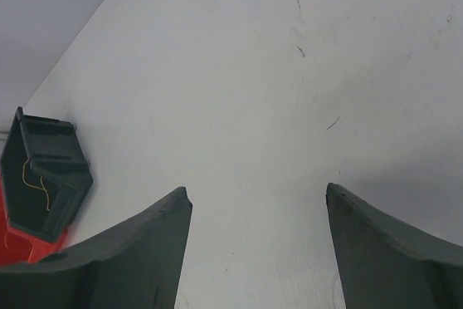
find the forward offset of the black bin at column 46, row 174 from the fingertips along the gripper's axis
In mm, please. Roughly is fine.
169 millimeters
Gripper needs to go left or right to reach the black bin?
left
